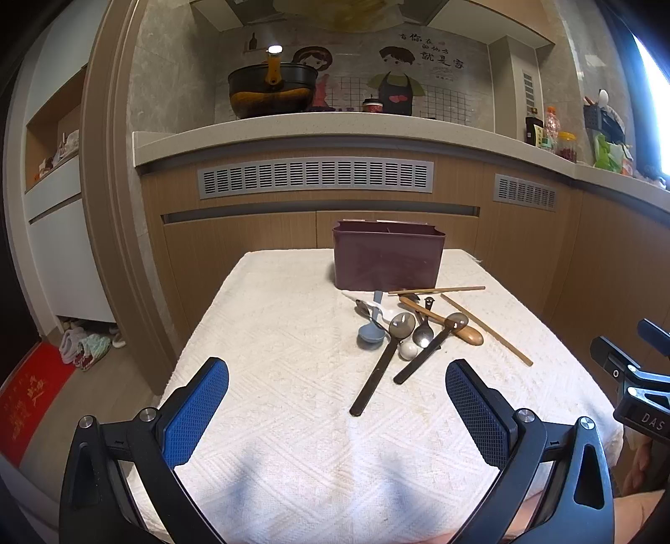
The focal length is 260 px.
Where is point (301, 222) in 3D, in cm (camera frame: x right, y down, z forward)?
(-8.5, -14.9, 61.5)

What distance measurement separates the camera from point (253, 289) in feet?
1.444

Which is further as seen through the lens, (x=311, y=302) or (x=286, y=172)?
(x=286, y=172)

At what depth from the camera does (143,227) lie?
574 millimetres

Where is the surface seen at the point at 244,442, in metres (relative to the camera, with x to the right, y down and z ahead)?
(-0.082, 0.142, 0.188)

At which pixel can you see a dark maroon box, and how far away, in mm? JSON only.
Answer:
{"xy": [387, 261], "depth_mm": 411}

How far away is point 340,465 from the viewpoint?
0.566 feet

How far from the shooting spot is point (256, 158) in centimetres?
54.0

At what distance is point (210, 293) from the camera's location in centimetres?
69.3

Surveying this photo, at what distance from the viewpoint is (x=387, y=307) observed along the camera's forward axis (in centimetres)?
39.3

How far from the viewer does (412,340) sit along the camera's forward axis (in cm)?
31.9

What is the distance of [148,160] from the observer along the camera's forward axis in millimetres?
490

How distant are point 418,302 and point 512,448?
36.2 cm

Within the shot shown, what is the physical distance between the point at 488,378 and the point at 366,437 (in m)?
0.160

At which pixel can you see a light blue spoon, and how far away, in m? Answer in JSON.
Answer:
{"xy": [371, 332], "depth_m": 0.315}

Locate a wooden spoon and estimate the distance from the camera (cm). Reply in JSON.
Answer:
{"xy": [469, 335], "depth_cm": 30.7}

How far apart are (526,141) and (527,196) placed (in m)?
0.502

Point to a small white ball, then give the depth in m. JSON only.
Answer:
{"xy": [407, 350], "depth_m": 0.283}

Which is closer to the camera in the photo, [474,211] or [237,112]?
[474,211]

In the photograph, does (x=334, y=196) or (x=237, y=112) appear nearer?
(x=334, y=196)

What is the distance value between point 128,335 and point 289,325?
0.649 metres

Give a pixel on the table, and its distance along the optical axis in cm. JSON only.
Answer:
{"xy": [271, 318], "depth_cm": 36.6}

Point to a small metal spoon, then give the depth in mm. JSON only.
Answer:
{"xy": [423, 330], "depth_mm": 329}
